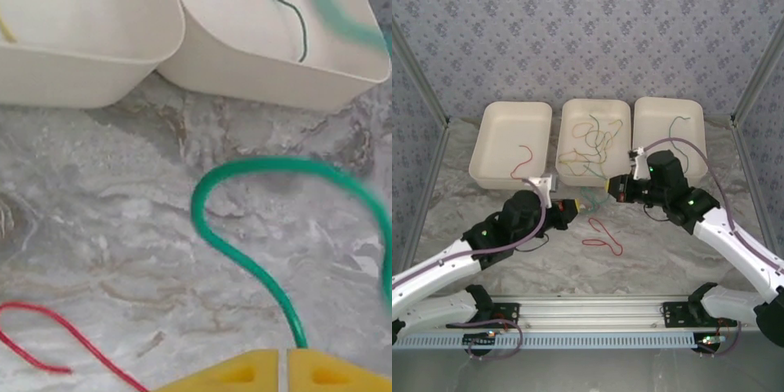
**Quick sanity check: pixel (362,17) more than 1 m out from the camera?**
no

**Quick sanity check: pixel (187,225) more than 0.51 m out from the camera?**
no

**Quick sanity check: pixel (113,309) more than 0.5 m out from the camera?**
no

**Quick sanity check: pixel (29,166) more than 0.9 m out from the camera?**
no

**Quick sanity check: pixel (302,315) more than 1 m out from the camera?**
no

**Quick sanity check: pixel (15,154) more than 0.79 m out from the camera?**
no

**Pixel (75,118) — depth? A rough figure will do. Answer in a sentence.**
Pixel (75,118) sits 0.39 m from the camera.

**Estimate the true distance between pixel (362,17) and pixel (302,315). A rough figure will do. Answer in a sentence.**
A string stretched from pixel (362,17) to pixel (302,315) would measure 0.32 m.

